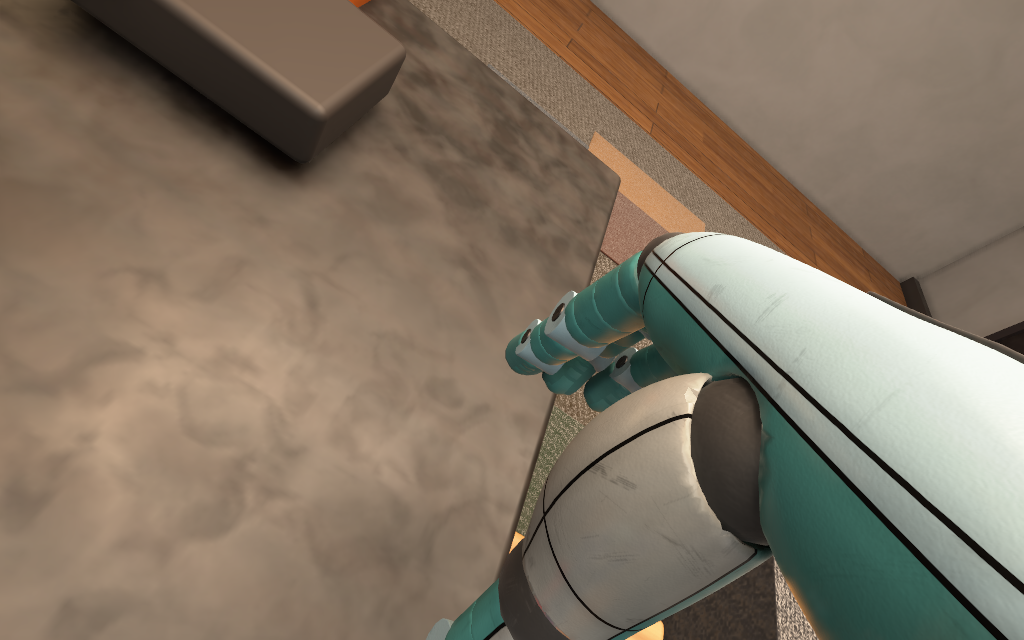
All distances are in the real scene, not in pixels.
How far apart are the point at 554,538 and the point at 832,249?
3780 mm

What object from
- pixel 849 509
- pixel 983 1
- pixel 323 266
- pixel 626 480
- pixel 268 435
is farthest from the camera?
pixel 983 1

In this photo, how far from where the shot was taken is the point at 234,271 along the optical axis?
0.31m

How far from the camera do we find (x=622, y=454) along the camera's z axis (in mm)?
90

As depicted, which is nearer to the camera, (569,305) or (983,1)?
(569,305)

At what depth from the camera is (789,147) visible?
3.37m

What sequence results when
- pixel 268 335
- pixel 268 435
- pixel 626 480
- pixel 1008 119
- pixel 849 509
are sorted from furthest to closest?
pixel 1008 119 > pixel 268 335 > pixel 268 435 > pixel 626 480 > pixel 849 509

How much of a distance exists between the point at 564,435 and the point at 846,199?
10.193 feet

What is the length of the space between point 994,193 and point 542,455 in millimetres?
3539

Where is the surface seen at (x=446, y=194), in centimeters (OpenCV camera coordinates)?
(-5.3, -10.2, 44.2)

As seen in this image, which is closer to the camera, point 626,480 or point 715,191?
point 626,480

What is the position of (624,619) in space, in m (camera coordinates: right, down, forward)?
(0.020, 0.053, 0.096)

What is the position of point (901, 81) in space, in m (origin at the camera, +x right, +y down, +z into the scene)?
(2.128, -1.303, 2.967)

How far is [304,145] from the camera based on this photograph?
347 millimetres

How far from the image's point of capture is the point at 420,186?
0.43m

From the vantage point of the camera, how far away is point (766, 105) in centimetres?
324.2

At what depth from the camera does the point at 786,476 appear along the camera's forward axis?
0.07 m

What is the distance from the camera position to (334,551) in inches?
10.44

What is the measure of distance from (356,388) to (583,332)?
0.18 meters

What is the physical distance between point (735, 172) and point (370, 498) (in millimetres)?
3195

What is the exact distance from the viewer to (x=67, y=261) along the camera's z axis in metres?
0.26

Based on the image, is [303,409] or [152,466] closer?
[152,466]

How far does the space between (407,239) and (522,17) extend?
2.51 meters
